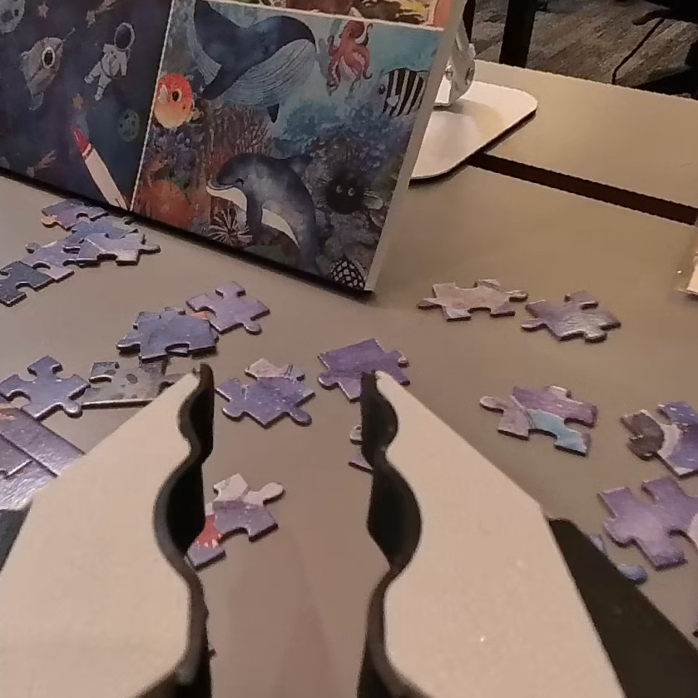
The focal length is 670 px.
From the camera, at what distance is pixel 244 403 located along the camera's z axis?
0.27 metres

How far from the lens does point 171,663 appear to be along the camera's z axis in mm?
66

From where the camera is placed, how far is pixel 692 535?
0.22 metres

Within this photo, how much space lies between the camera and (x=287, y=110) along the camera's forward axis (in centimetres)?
33.7

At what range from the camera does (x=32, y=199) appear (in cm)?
40.5

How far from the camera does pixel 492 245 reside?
365 mm

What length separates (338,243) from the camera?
1.067ft
